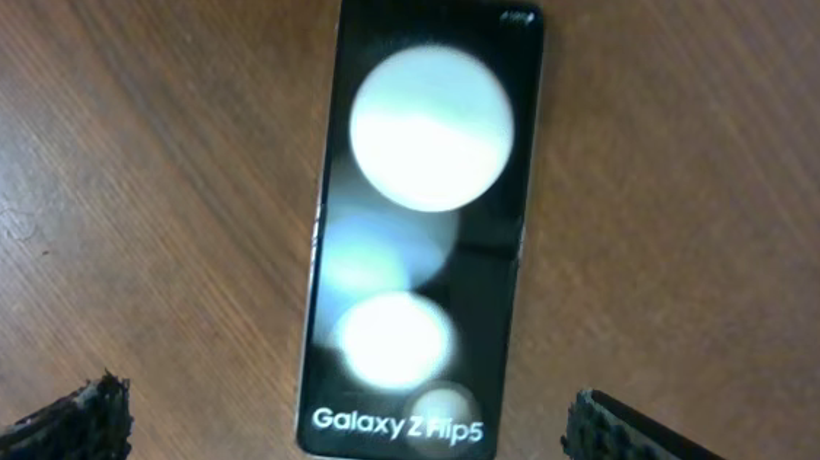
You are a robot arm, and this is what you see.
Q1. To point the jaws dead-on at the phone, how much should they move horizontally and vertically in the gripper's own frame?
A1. The move is 2.2 cm right and 0.8 cm up.

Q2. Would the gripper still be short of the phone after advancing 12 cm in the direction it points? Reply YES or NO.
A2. NO

